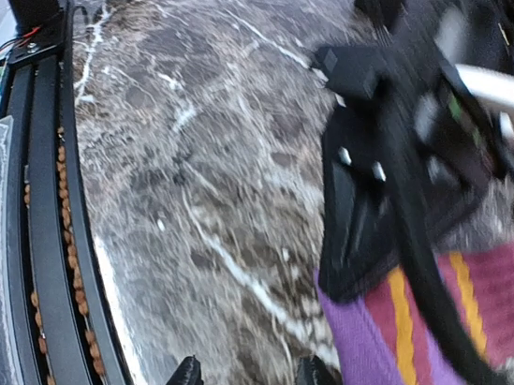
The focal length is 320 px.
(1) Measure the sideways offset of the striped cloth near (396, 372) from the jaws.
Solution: Right 2.7 inches
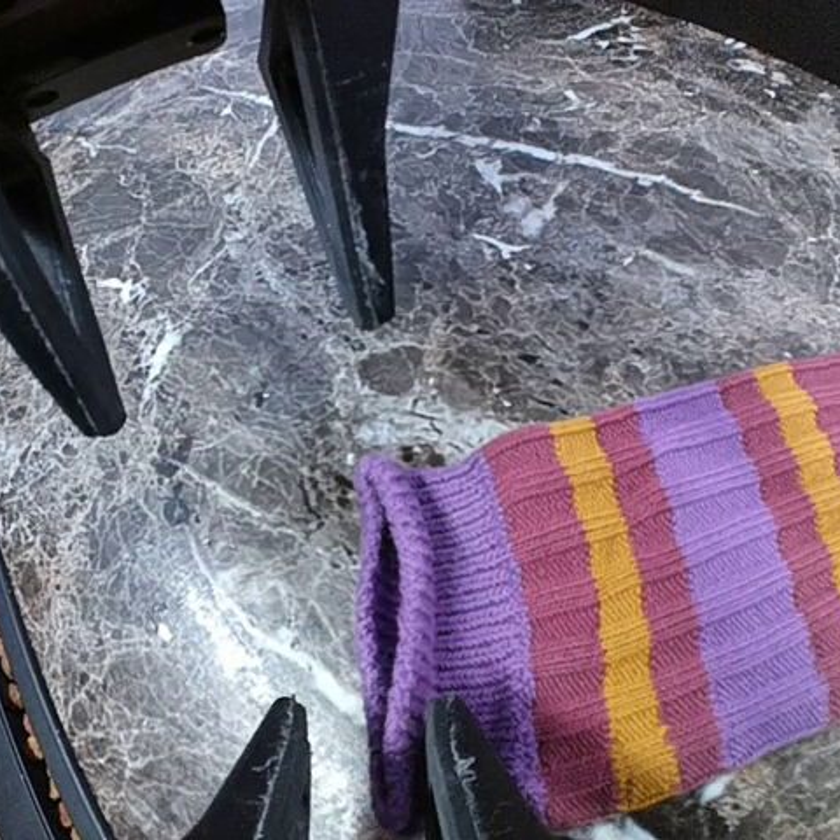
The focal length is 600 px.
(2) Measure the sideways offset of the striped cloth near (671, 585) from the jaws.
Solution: Right 2.3 inches
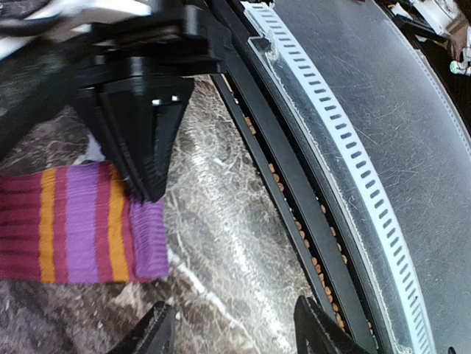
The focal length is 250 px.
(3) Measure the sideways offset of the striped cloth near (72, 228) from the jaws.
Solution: Left 4.1 inches
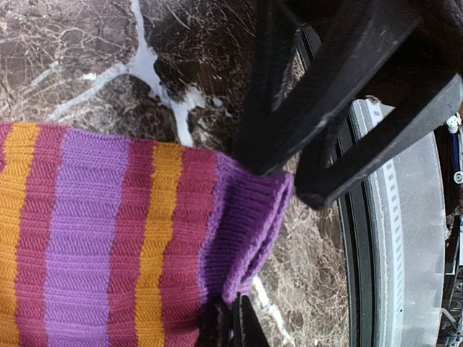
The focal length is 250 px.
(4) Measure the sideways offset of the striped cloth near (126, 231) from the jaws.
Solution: Left 1.4 inches
